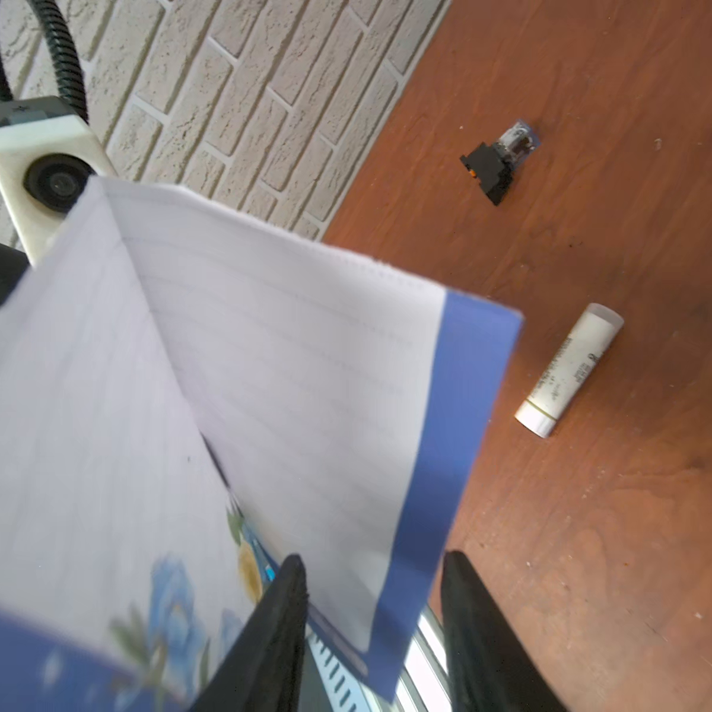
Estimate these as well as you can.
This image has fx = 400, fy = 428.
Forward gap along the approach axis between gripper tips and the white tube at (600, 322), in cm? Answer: roughly 19.6 cm
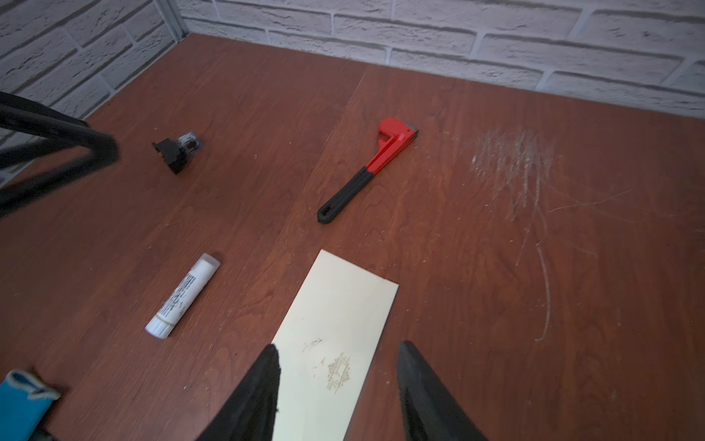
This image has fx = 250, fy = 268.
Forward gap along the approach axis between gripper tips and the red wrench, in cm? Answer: roughly 36.0 cm
